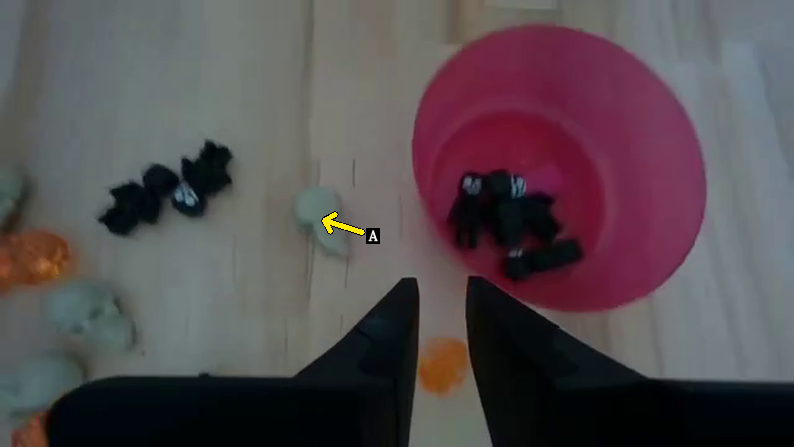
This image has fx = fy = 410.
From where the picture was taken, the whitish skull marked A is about one hundred seventy-one millimetres away.
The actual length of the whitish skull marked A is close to twenty-nine millimetres.
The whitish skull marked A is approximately eighteen millimetres in width.
